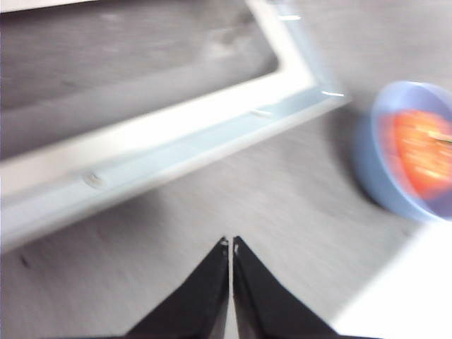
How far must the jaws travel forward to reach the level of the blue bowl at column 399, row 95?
0.208m.
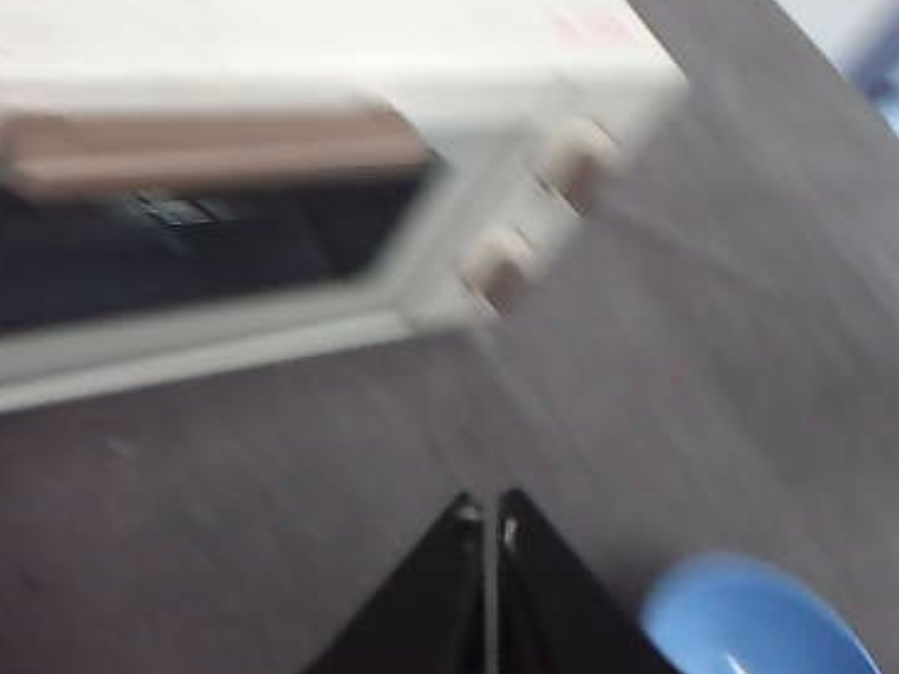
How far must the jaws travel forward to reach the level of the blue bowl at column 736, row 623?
0.314m.
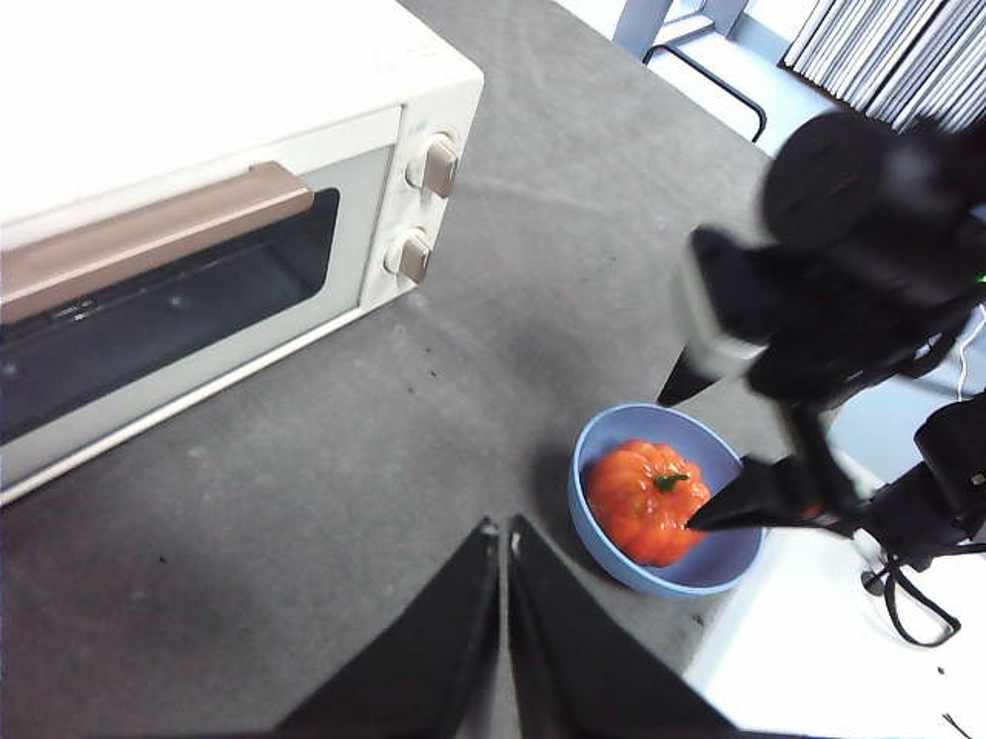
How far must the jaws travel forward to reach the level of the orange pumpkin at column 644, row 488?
0.283m.
